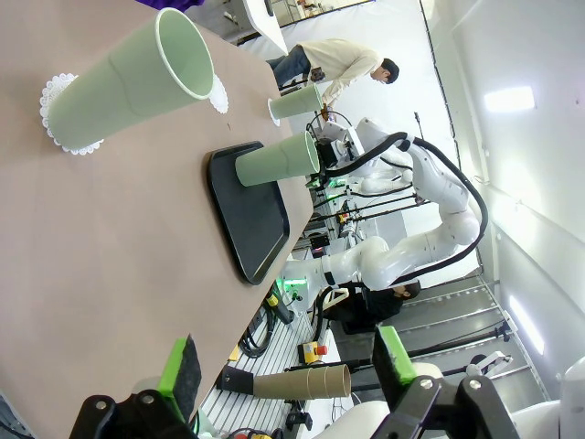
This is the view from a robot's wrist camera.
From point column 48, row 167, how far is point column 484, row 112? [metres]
Approximately 4.23 metres
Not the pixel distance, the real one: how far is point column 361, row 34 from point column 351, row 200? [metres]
Approximately 1.87 metres
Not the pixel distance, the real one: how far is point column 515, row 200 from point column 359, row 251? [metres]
Approximately 3.17 metres
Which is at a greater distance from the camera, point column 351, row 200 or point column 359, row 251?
Point column 351, row 200
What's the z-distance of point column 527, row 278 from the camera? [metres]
Approximately 3.21 metres
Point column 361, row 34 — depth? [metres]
Approximately 3.15 metres
